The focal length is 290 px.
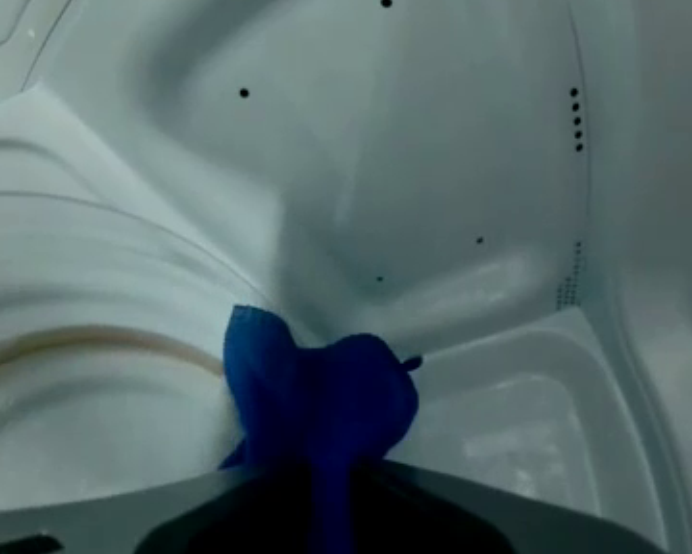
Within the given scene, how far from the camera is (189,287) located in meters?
0.111

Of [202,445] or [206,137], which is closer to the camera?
[202,445]

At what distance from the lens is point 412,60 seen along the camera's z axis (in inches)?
3.93

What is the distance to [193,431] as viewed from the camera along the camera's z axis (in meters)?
0.089

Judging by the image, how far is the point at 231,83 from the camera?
0.100 m

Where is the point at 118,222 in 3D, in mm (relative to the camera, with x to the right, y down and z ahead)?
(-84, -23, 91)

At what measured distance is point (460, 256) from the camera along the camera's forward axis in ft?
0.555

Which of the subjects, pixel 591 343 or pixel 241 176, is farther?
pixel 591 343

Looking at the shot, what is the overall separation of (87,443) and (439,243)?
0.179 meters

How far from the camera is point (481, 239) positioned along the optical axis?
16.0 cm

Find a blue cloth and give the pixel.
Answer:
(314, 393)

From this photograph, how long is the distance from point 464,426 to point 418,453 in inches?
1.55

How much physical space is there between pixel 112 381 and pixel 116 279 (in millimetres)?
35

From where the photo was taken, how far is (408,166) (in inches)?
5.21

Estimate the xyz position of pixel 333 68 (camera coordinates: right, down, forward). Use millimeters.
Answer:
(-4, -81, 102)

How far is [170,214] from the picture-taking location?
4.45 inches

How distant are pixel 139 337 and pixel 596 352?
247 millimetres

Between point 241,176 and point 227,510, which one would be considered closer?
point 227,510
